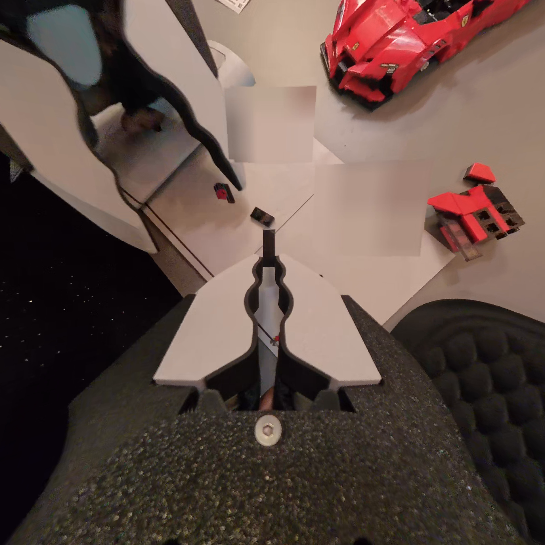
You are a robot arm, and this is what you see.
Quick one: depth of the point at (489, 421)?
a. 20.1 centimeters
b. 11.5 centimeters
b
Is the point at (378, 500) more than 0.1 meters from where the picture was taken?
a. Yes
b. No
b
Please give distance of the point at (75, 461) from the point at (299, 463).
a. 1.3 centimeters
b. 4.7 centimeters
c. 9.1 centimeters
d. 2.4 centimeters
b
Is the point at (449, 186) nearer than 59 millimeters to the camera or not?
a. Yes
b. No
b
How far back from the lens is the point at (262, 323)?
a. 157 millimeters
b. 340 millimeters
a
